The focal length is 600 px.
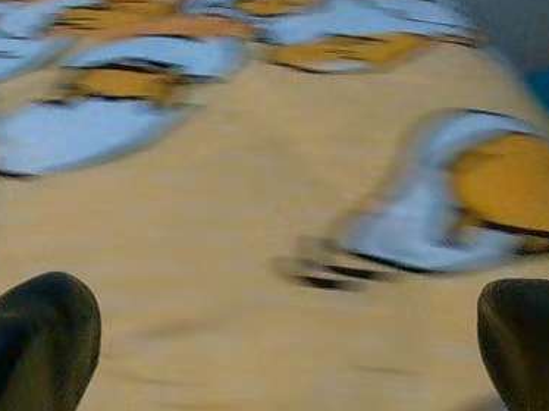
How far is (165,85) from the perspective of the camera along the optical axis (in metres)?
0.440

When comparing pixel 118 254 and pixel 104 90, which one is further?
pixel 104 90

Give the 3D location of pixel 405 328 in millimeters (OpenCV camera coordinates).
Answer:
(52, 49, 241)

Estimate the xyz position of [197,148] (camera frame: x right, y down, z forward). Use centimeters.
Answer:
(-4.7, -3.4, 36.1)

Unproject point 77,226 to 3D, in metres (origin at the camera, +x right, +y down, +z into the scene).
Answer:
(-0.099, 0.011, 0.293)

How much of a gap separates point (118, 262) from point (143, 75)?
225 millimetres

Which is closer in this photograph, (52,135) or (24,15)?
(52,135)

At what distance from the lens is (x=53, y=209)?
0.306 m

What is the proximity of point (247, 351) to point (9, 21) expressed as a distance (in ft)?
1.731

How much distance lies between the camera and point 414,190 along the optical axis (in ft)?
1.062

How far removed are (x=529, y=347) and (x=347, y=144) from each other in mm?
280

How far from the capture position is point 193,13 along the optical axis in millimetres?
611

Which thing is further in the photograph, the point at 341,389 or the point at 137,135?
the point at 137,135

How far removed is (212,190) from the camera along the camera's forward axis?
32.3cm

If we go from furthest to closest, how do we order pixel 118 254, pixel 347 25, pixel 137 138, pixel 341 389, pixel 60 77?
pixel 347 25
pixel 60 77
pixel 137 138
pixel 118 254
pixel 341 389

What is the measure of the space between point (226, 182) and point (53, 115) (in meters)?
0.149

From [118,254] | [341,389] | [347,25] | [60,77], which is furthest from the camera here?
[347,25]

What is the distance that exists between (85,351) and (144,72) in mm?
392

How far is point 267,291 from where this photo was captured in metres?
0.257

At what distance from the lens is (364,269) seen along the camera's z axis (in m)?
0.270

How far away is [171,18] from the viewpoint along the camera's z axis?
0.595 m

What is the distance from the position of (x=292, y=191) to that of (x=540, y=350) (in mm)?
238

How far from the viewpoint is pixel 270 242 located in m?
0.285
